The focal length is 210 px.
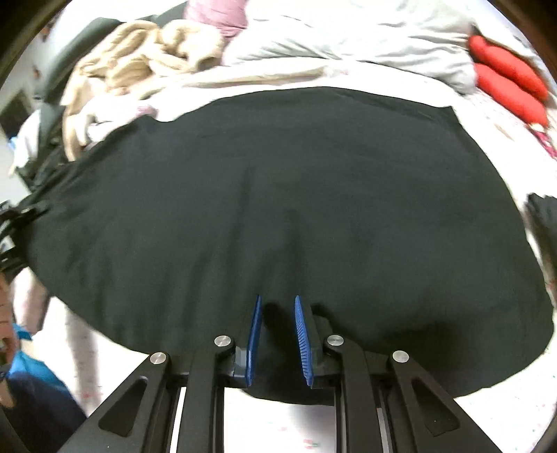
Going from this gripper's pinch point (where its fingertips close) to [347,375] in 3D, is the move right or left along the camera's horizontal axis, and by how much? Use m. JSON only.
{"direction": "right", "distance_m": 0.022}

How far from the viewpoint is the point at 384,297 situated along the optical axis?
0.146m

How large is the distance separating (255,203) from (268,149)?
7.2 cm

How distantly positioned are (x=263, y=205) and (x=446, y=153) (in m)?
0.227

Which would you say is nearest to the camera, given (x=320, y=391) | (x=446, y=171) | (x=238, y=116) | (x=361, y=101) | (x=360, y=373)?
(x=360, y=373)

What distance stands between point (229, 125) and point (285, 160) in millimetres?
123

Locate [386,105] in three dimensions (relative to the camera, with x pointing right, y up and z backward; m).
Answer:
(0.148, 0.192, -0.225)

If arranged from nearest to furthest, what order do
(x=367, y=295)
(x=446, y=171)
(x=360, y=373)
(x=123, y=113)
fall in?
(x=360, y=373) < (x=367, y=295) < (x=446, y=171) < (x=123, y=113)

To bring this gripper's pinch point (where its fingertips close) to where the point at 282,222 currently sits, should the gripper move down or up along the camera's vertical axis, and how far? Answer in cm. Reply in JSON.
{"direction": "up", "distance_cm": 5.6}

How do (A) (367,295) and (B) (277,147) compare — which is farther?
(B) (277,147)

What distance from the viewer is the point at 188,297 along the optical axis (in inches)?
6.61

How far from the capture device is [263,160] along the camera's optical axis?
223 mm

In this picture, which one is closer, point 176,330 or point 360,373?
point 360,373

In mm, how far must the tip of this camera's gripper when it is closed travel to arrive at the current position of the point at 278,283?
38

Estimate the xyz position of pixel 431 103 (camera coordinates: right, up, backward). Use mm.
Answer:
(266, 246, -243)

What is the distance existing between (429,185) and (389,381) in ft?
0.619

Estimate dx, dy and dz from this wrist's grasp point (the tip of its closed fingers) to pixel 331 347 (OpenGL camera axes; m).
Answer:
(0.019, -0.004, 0.053)

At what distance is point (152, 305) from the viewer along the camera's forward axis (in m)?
0.169

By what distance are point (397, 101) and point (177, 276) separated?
1.166 ft

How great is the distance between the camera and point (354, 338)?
136 mm

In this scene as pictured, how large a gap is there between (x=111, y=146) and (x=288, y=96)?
333mm

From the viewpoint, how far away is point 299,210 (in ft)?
0.636

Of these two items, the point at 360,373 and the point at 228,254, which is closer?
the point at 360,373

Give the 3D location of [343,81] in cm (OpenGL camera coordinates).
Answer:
(11.2, 28.7, -28.8)

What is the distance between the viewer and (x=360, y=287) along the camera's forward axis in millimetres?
154

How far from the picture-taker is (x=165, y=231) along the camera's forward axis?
21.0 cm

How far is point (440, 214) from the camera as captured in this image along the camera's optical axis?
164 millimetres
